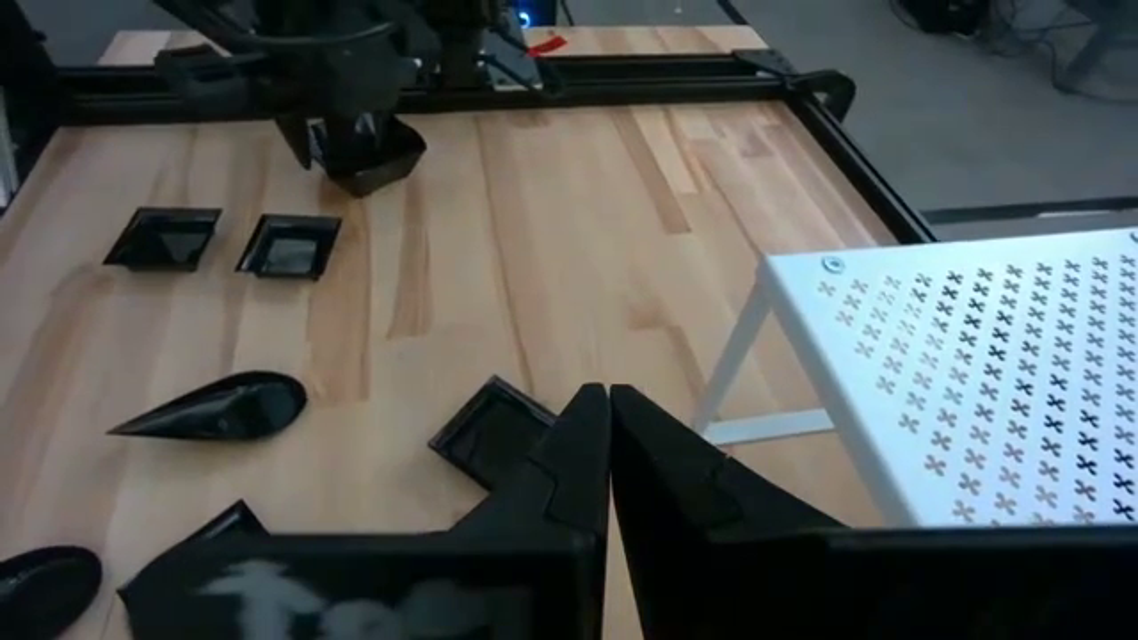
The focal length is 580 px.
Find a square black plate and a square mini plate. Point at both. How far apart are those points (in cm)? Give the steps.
Square black plate: at (160, 246), depth ≈ 42.1 cm
Square mini plate: at (294, 239), depth ≈ 43.9 cm
Gap in the image plane ≈ 9.0 cm
Depth gap = 43.9 − 42.1 = 1.8 cm
Straight-line distance = √(gap in the image plane² + depth gap²) = √(9.0² + 1.8²) = 9.2 cm
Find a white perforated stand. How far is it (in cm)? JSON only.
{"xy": [962, 338], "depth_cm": 23.2}
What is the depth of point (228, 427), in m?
0.333
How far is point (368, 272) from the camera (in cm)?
43.4
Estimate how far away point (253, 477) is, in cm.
32.7
